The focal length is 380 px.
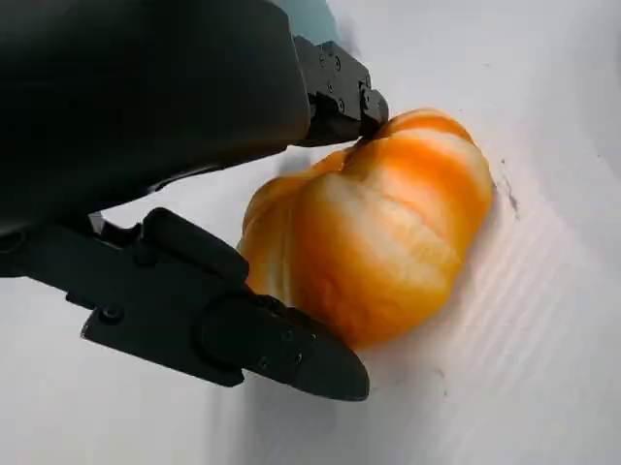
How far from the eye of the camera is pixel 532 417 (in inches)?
4.22

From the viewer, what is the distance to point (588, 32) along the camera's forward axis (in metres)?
0.16

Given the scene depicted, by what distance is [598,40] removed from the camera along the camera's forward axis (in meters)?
0.16

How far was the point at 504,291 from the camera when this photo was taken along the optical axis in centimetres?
12.8

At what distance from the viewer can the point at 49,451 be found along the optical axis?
225mm

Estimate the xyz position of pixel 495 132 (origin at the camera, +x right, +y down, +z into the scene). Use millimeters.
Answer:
(76, -44, 162)

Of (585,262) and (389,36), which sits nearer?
(585,262)

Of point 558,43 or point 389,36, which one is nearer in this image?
point 558,43

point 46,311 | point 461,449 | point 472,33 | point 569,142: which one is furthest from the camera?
point 46,311

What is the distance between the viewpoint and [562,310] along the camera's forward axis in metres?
0.12

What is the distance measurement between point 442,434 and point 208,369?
0.08 m

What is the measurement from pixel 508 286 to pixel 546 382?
3.2 centimetres

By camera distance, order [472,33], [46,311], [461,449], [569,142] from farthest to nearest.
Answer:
[46,311]
[472,33]
[569,142]
[461,449]

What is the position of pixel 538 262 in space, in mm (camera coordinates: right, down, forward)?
(74, 9, 127)

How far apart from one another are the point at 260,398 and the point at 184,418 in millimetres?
46

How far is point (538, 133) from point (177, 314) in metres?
0.15

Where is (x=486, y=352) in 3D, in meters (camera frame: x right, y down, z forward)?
(0.055, 0.038, 0.122)

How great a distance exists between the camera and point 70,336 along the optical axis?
0.28 metres

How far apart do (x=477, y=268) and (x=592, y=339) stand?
40mm

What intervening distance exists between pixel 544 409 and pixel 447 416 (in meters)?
0.03

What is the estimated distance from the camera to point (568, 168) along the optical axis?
0.449ft

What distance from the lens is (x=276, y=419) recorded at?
15.2 centimetres

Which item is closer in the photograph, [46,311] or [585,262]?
[585,262]
